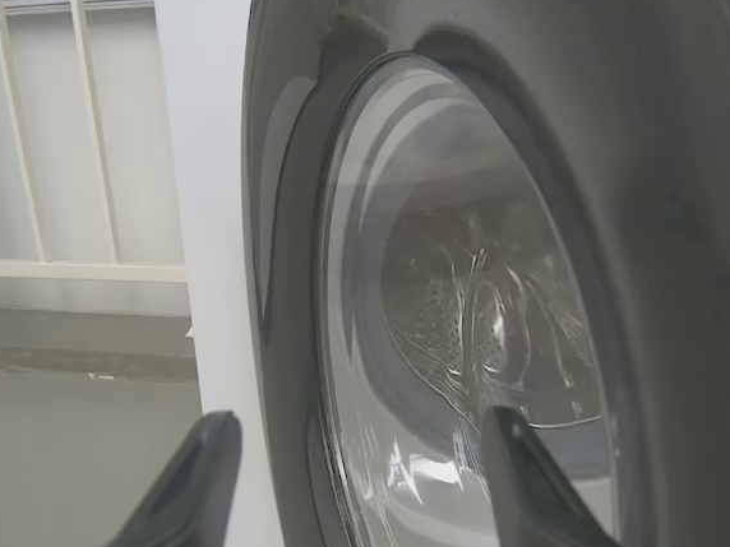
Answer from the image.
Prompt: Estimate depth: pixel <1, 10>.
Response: 124.9 cm

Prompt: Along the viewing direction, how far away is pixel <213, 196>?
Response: 46.5 cm

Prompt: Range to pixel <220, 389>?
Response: 51.1 cm

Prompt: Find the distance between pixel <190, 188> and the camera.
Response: 46.7 cm

